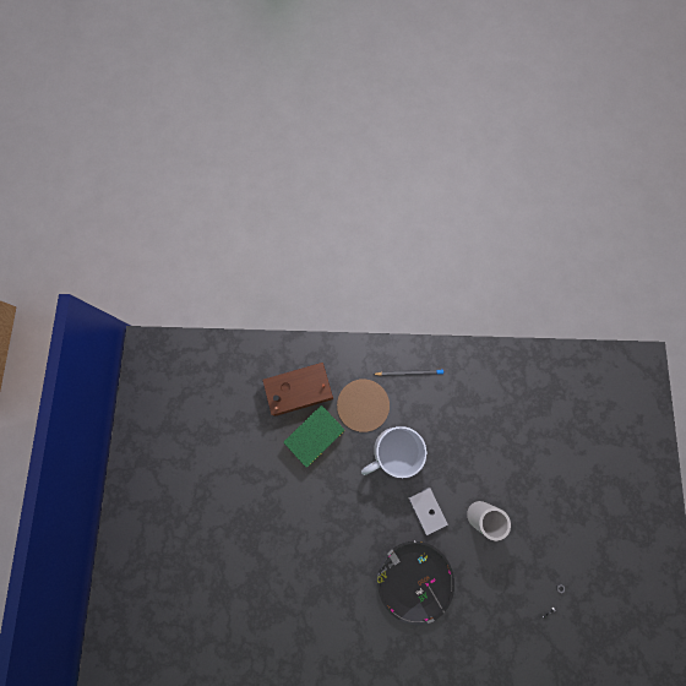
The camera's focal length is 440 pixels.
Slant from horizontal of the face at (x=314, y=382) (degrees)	0
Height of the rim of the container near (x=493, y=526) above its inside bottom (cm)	7.7
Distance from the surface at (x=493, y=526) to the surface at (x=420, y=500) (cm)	13.8
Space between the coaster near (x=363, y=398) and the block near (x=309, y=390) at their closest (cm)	0.8
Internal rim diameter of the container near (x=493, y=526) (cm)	4.4
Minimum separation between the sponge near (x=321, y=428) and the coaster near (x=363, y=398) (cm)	0.8
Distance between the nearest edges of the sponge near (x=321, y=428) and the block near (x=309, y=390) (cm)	0.8
